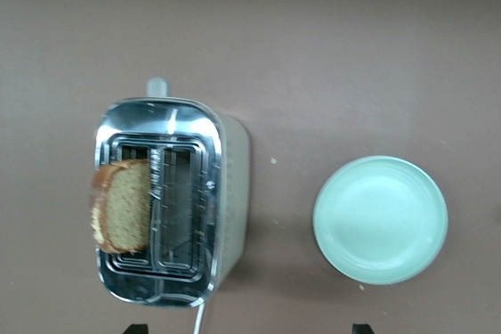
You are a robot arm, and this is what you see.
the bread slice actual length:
10.2 cm.
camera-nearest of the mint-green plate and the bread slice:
The bread slice.
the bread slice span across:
6.6 cm.
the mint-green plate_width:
20.2 cm.
